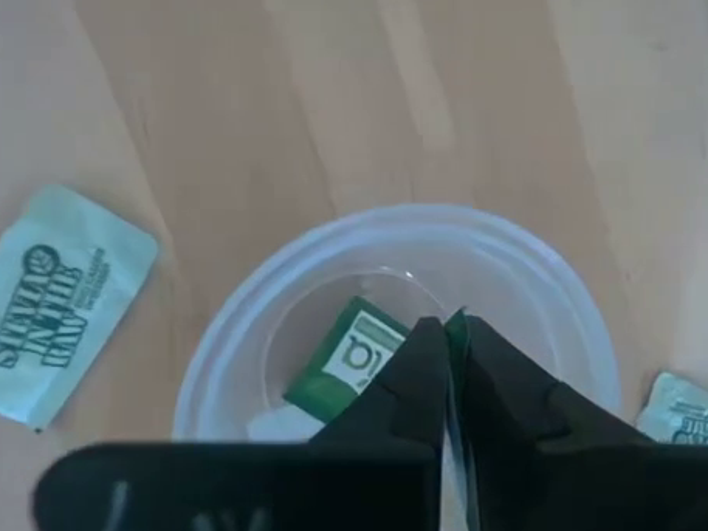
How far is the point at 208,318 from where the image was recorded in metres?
0.15

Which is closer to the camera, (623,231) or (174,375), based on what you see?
(174,375)

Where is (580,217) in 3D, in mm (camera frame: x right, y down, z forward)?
(82, -17, 175)

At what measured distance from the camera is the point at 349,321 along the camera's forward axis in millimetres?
147

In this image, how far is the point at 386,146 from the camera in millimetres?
158

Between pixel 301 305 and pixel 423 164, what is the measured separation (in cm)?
6.0

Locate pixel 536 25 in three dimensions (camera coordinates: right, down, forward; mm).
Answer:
(63, -82, 165)

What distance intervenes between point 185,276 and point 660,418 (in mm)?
184

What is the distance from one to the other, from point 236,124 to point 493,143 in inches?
3.26

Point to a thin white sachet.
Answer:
[448,449]

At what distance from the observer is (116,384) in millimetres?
148

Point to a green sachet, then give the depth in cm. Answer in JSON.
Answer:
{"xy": [344, 358], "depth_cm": 14.5}

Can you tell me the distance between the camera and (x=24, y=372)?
0.463ft

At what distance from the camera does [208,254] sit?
150 mm

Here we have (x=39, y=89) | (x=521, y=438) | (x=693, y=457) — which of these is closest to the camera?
(x=693, y=457)

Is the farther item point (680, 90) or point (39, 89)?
point (680, 90)

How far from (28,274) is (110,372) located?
0.111 feet

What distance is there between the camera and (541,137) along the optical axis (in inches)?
6.66

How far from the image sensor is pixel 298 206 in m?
0.15
